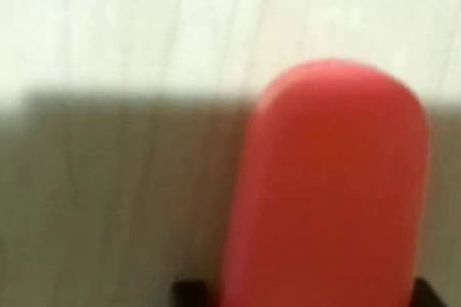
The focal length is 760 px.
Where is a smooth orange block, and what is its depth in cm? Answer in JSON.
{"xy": [334, 159], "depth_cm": 14.7}
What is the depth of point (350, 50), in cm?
16.0
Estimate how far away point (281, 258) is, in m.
0.150
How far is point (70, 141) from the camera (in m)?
0.156
